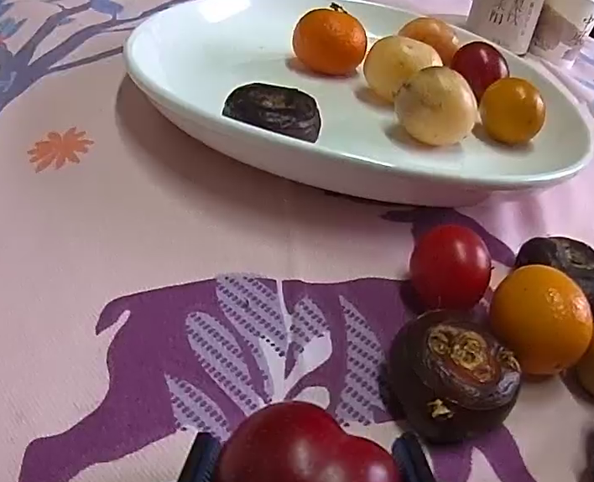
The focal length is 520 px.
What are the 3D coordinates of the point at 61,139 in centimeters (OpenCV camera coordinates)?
(-11.4, -5.3, 23.1)

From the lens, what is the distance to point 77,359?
0.144 metres

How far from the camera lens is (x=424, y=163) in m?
0.236

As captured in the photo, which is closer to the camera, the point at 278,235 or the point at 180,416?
the point at 180,416

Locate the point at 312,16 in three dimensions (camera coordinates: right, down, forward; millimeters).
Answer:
(9, -136, 290)

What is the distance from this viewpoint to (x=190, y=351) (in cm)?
15.2

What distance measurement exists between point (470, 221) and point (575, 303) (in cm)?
7.8

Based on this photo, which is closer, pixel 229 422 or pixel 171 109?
pixel 229 422

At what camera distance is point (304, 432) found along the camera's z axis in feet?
0.312

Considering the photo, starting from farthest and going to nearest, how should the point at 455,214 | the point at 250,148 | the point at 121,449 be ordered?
the point at 455,214 → the point at 250,148 → the point at 121,449

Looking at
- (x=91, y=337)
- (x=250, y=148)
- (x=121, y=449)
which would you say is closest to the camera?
(x=121, y=449)

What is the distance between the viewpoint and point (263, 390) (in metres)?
0.146

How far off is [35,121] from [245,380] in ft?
0.615

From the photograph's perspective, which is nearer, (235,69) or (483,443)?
(483,443)

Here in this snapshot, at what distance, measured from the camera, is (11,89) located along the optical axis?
271mm

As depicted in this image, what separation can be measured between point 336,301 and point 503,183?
7.7 cm

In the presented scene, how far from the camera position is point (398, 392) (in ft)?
0.464

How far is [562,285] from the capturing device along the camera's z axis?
0.501 ft

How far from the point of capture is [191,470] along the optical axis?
0.096m

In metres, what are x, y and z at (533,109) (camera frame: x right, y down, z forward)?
(0.126, -0.075, 0.253)

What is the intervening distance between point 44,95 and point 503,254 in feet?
0.837

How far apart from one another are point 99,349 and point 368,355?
85 millimetres

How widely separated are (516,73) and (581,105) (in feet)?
0.346
